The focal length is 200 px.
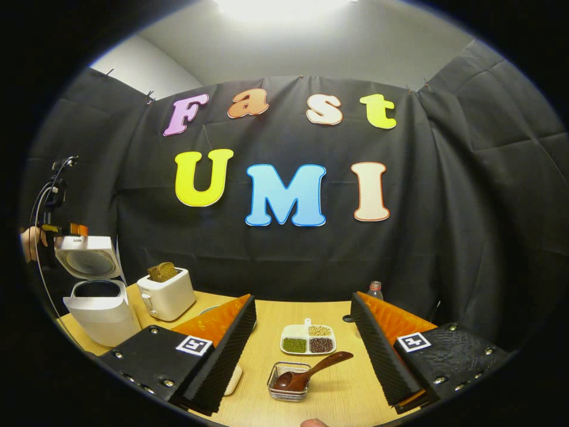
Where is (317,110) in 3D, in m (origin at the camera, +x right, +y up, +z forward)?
(0.157, 0.605, 0.847)

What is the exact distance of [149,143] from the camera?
83.5cm

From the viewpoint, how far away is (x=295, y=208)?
2.674 feet

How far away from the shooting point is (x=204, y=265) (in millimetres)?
841

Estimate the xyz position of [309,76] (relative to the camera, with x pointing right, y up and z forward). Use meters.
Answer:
(0.128, 0.970, 0.888)

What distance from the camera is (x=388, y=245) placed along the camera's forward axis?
746mm

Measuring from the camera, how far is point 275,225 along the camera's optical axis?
32.06 inches

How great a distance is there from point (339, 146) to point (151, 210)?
3.342 ft

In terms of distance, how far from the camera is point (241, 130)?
0.863 meters

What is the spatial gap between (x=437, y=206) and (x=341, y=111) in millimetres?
710

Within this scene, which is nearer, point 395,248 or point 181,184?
point 395,248

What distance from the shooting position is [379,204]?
0.763 metres

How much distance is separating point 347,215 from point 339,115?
0.588 metres

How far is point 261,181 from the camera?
82.8 centimetres

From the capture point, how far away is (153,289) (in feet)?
1.461

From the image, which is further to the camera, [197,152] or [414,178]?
[197,152]

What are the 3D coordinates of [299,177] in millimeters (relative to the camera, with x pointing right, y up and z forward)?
(61, 176, 813)

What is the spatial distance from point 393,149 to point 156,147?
126.6 cm

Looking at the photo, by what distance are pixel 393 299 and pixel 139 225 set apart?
4.418 ft

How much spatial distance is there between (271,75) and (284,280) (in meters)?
1.316
